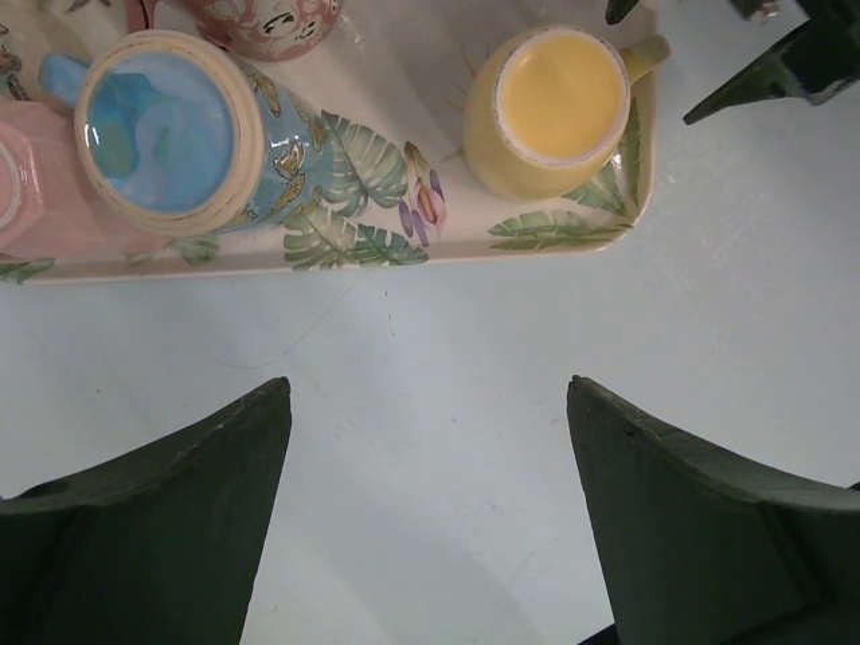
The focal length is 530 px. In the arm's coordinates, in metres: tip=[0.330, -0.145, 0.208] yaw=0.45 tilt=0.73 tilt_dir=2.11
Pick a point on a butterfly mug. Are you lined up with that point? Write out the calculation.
Butterfly mug: pixel (261, 30)
Where the gripper would land if it went straight down: (458, 305)
Error right in the picture ≈ -0.096 m
Error up in the picture ≈ 0.149 m
Picture right, in the arm's axes = (cos(yaw), sin(yaw)) = (cos(0.45), sin(0.45)) = (0.900, 0.435)
Picture up, in the arm's axes = (-sin(yaw), cos(yaw)) = (-0.435, 0.900)
Move = error right × picture right + error up × picture up = -0.096 × (0.900, 0.435) + 0.149 × (-0.435, 0.900) = (-0.151, 0.092) m
Target = tip + move = (0.330, -0.145) + (-0.151, 0.092) = (0.179, -0.053) m
Distance to move = √((-0.151)² + 0.092²) = 0.177 m
Lined up (within 0.02 m)? 0.177 ≥ 0.02, so no
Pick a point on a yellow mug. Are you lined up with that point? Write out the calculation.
Yellow mug: pixel (547, 106)
Where the gripper would land if it went straight down: (458, 305)
Error right in the picture ≈ 0.042 m
Error up in the picture ≈ 0.096 m
Picture right, in the arm's axes = (cos(yaw), sin(yaw)) = (cos(0.45), sin(0.45)) = (0.900, 0.435)
Picture up, in the arm's axes = (-sin(yaw), cos(yaw)) = (-0.435, 0.900)
Move = error right × picture right + error up × picture up = 0.042 × (0.900, 0.435) + 0.096 × (-0.435, 0.900) = (-0.004, 0.105) m
Target = tip + move = (0.330, -0.145) + (-0.004, 0.105) = (0.326, -0.040) m
Distance to move = √((-0.004)² + 0.105²) = 0.105 m
Lined up (within 0.02 m)? 0.105 ≥ 0.02, so no
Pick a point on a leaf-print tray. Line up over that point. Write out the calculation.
Leaf-print tray: pixel (390, 74)
Where the gripper would land if it went straight down: (458, 305)
Error right in the picture ≈ -0.039 m
Error up in the picture ≈ 0.141 m
Picture right, in the arm's axes = (cos(yaw), sin(yaw)) = (cos(0.45), sin(0.45)) = (0.900, 0.435)
Picture up, in the arm's axes = (-sin(yaw), cos(yaw)) = (-0.435, 0.900)
Move = error right × picture right + error up × picture up = -0.039 × (0.900, 0.435) + 0.141 × (-0.435, 0.900) = (-0.096, 0.110) m
Target = tip + move = (0.330, -0.145) + (-0.096, 0.110) = (0.234, -0.035) m
Distance to move = √((-0.096)² + 0.110²) = 0.146 m
Already lined up (within 0.02 m)? 0.146 ≥ 0.02, so no
